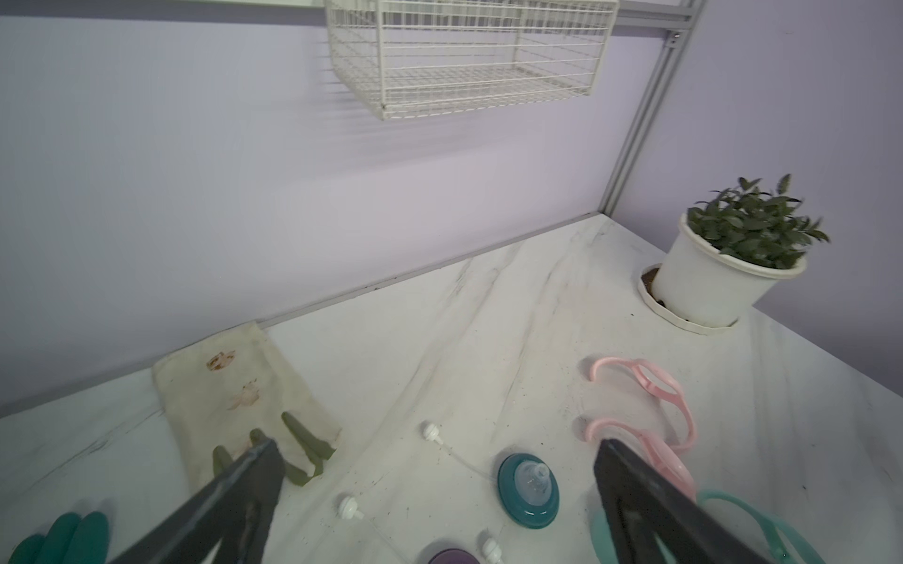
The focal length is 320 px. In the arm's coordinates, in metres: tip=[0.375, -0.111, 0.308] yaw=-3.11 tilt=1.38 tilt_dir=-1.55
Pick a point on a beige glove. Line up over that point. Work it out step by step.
Beige glove: at (235, 390)
Going straight down, the gripper lands: below the image
Gap right in the image ≈ -0.249 m
Gap up in the image ≈ 0.192 m
Image right, in the arm's axes = (cos(yaw), sin(yaw)) = (cos(-3.11), sin(-3.11)) = (-1.000, -0.032)
Image up, in the arm's axes = (-sin(yaw), cos(yaw)) = (0.032, -1.000)
Move = gap right · image right + gap up · image up = -0.249 · (-1.000, -0.032) + 0.192 · (0.032, -1.000) = (0.255, -0.184) m
Target = tip + move = (0.375, -0.111) + (0.255, -0.184) = (0.630, -0.295) m
Distance to move = √(0.255² + (-0.184)²) = 0.314 m
Lined up before the move (within 0.02 m)? 0.314 ≥ 0.02, so no
